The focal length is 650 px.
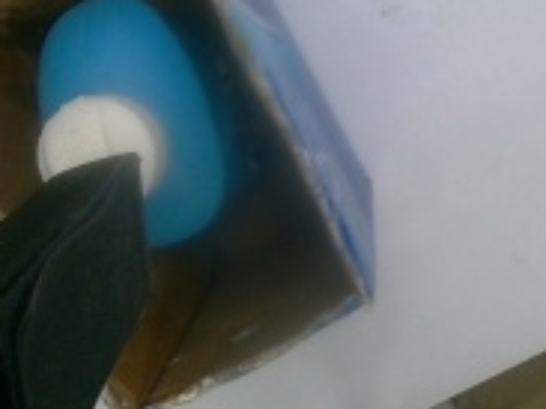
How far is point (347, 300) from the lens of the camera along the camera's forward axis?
0.211 m

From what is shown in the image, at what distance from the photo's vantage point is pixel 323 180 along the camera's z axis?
205 millimetres

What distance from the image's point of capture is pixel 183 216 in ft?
0.668

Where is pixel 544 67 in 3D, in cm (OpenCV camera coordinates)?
(15.1, -7.6, 34.2)

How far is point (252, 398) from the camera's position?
40.9cm

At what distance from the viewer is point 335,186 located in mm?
229

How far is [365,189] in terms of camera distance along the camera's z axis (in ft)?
1.088

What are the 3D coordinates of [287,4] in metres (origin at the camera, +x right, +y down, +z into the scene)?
(0.008, -0.110, 0.348)

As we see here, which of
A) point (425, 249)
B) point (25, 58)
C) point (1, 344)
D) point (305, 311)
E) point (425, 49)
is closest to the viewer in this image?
point (1, 344)

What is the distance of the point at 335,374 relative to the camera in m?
0.400

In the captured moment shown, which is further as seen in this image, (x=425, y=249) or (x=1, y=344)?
(x=425, y=249)

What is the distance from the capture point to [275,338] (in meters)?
0.226

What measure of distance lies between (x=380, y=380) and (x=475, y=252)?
98 millimetres

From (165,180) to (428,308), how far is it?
23.8cm

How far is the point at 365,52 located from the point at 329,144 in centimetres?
10.4

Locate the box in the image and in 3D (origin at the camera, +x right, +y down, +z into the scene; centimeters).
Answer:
[302,156], at (1.0, -1.5, 20.0)

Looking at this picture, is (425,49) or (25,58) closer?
(25,58)

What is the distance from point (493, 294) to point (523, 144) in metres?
0.090
